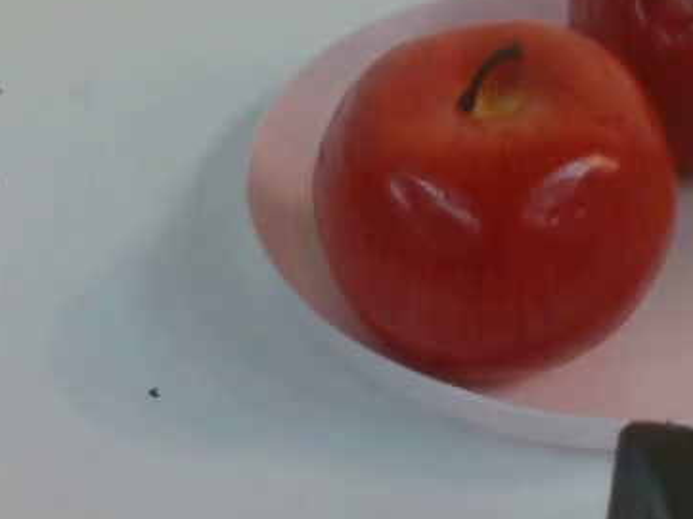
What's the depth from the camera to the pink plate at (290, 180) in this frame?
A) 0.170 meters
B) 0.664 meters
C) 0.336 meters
C
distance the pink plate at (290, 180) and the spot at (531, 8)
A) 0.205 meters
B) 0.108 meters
B
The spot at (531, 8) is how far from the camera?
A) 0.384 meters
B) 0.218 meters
A
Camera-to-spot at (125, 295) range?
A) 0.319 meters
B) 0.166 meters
A
